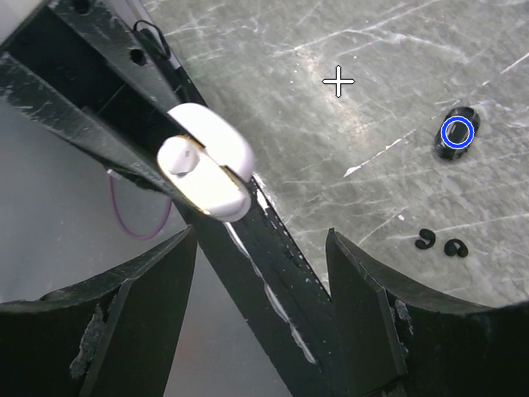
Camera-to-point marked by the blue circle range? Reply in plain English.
It's about 38.3 centimetres away.
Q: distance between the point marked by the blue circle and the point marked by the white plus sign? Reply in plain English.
Around 16.1 centimetres, point to point.
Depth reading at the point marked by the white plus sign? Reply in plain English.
43.7 centimetres from the camera.
